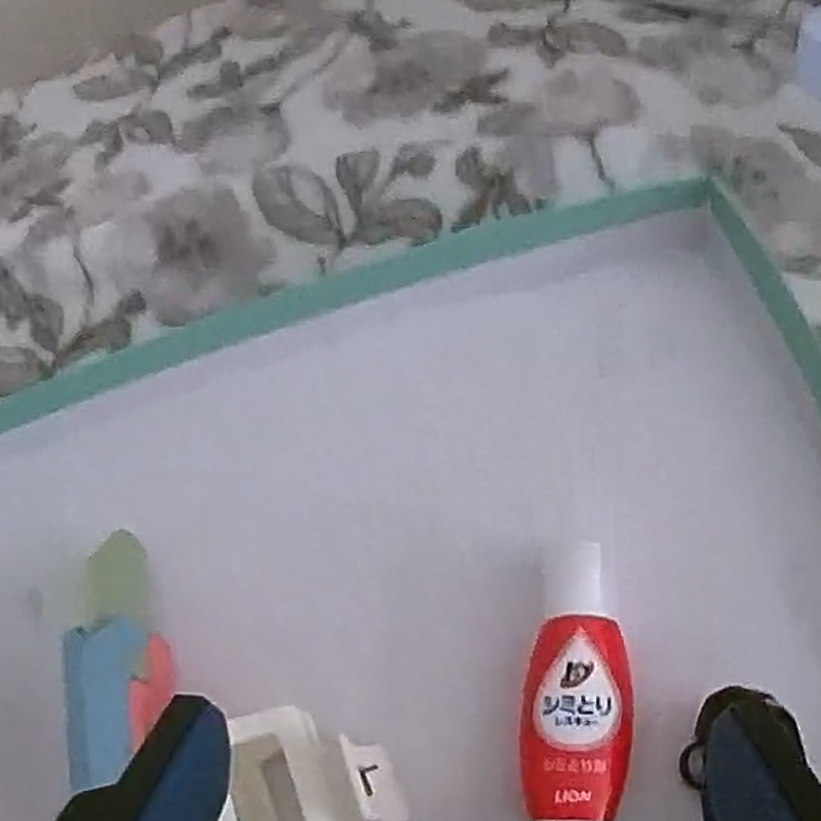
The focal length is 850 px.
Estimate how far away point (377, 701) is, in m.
0.227
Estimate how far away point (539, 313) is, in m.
0.272
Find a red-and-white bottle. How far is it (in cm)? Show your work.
Position in the image: (579, 695)
Endpoints: (526, 681), (631, 688)
Apparent span = sqrt((631 - 526)^2 + (688 - 681)^2) = 105 px
True span: about 2.6 cm
Depth = focal length * true span / apparent span = 850 * 2.6 / 105 = 21.0 cm
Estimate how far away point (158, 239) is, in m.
0.317
